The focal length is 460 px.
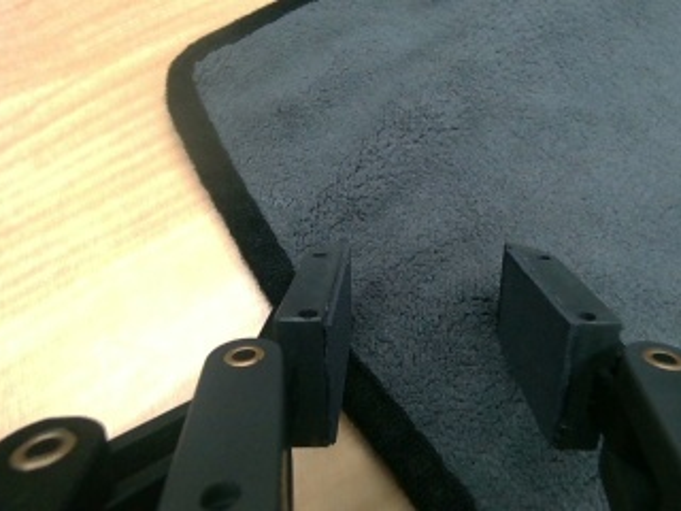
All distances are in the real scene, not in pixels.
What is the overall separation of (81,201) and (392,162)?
90 millimetres

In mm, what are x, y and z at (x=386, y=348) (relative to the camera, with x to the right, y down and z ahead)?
(10, 19, 96)

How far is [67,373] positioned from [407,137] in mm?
110

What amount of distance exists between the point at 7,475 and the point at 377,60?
14.6 cm

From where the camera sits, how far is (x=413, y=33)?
6.40 inches

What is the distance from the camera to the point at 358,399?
0.097 m

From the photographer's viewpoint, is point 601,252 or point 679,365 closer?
point 679,365

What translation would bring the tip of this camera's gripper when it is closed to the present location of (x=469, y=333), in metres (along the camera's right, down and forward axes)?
(0.007, 0.009, -0.015)

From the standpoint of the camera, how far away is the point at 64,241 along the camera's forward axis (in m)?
0.133

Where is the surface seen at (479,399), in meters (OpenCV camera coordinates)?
(0.028, 0.029, 0.090)

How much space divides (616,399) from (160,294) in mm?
105

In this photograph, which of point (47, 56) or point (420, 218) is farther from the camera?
point (47, 56)

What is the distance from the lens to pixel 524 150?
0.139 metres

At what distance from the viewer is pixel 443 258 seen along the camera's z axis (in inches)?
4.25

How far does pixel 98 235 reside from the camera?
0.435 ft

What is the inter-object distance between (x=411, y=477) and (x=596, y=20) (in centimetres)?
16.7

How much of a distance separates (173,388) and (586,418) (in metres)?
0.088

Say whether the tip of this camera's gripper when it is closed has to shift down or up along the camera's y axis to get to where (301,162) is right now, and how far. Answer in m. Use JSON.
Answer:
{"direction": "up", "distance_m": 0.035}

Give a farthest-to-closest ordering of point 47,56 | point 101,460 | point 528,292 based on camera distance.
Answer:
point 47,56 > point 528,292 > point 101,460

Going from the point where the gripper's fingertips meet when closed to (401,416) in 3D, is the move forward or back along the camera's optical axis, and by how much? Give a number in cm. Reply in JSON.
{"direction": "back", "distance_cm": 1.9}

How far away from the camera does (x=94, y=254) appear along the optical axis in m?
0.130

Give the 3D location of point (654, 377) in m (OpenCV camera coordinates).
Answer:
(0.043, 0.017, 0.059)

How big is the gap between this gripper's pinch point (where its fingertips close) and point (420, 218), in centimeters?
1.9

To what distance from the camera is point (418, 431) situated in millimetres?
92

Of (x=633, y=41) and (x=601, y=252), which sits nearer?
(x=601, y=252)

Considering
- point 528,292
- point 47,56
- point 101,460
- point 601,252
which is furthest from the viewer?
point 47,56

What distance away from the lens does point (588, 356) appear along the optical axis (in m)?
0.068
